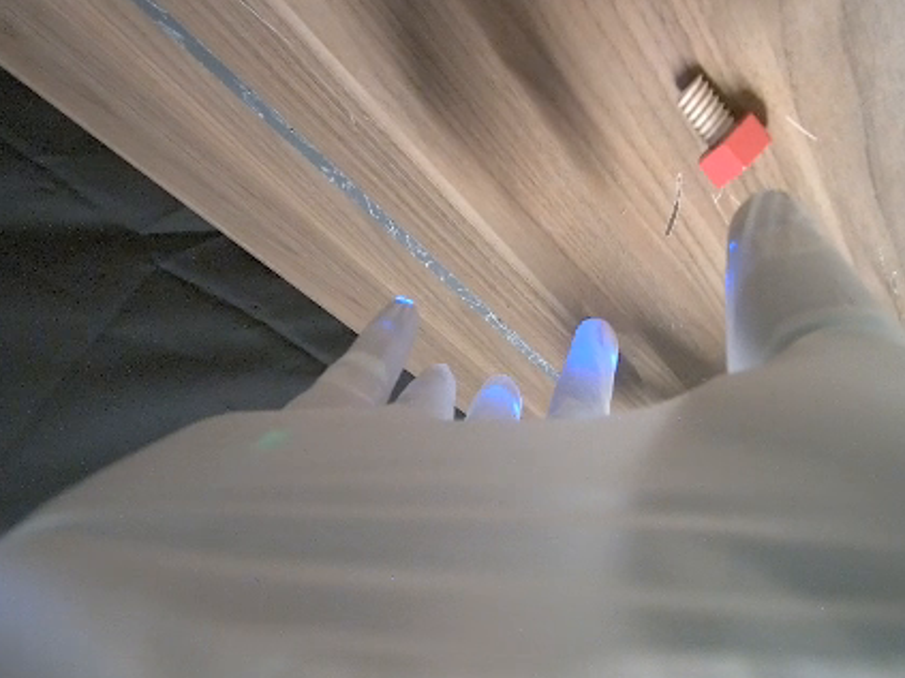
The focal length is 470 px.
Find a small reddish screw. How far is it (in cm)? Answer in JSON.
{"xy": [734, 137], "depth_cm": 16.7}
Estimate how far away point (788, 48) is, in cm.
15.4
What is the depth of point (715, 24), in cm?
15.7
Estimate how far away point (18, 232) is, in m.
0.412
